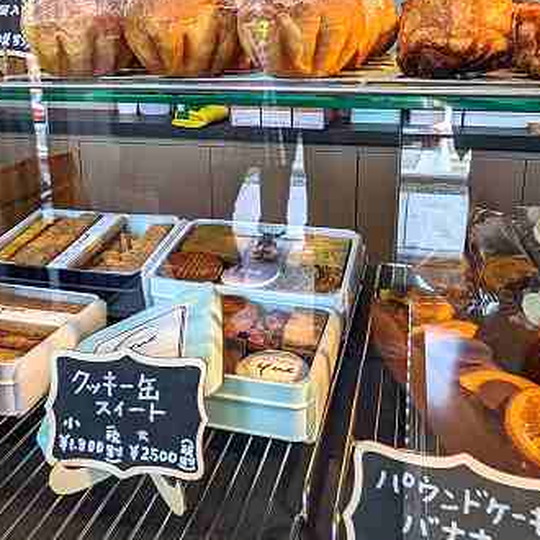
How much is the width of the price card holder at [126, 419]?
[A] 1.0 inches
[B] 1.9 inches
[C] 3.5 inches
C
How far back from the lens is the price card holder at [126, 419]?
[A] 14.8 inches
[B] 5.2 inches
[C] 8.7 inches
A
